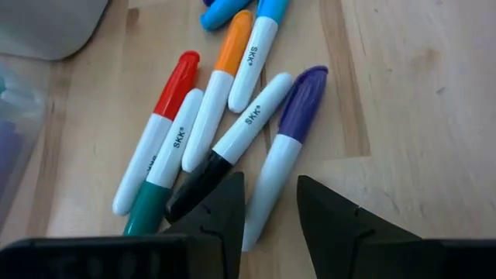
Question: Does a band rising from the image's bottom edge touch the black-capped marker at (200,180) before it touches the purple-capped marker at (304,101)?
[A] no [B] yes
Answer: B

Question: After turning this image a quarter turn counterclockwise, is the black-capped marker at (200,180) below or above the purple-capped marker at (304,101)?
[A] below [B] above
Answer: A

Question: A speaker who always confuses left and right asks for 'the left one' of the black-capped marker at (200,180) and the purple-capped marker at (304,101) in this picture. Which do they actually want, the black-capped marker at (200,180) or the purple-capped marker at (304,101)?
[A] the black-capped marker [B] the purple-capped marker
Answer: B

